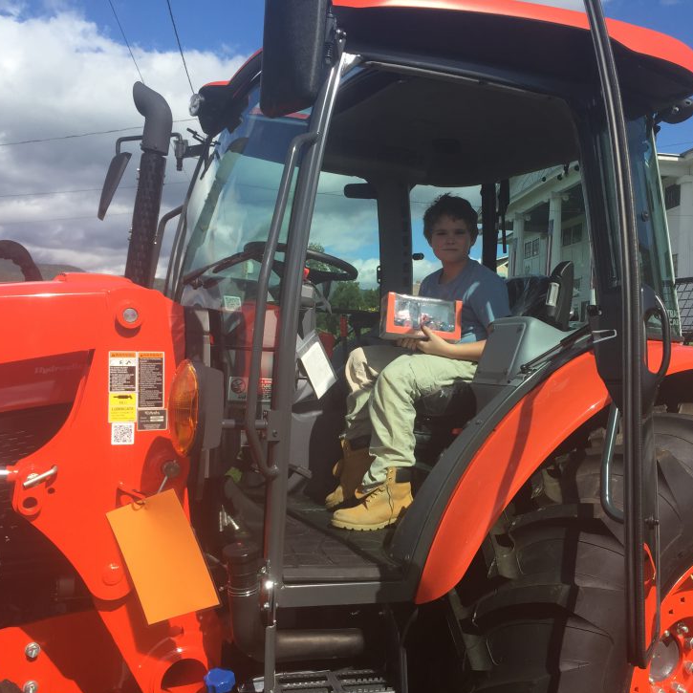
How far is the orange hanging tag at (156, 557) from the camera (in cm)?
186.5
